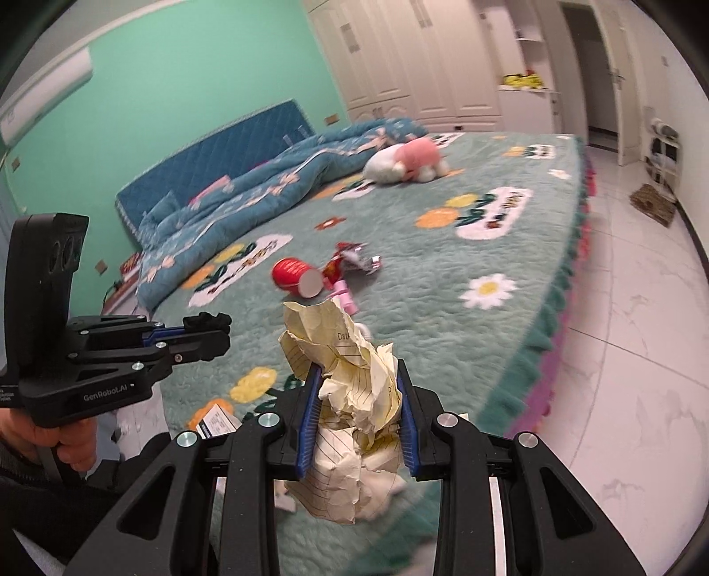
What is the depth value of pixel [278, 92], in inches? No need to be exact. 75
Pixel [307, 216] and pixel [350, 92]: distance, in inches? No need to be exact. 92
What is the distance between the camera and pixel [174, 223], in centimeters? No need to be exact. 112
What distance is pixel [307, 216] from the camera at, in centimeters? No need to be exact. 84
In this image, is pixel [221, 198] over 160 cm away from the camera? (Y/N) N
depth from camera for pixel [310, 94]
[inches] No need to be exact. 83
